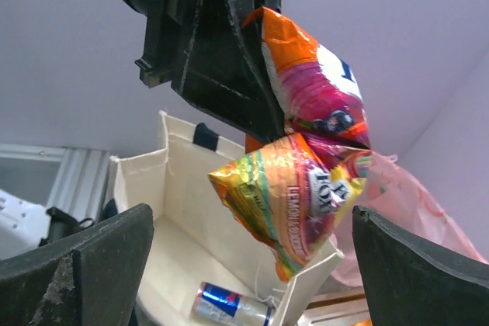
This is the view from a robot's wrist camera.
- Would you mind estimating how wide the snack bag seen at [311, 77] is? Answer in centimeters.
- Around 3.9 centimeters
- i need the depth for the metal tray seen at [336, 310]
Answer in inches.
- Around 25.1 inches
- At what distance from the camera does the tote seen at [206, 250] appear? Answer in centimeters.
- Around 64.7 centimeters
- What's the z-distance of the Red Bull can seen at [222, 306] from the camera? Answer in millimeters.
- Around 537 millimeters
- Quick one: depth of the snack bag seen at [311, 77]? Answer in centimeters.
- Around 16.2 centimeters
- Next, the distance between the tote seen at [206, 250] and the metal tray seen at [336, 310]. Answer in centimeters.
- Around 27.3 centimeters
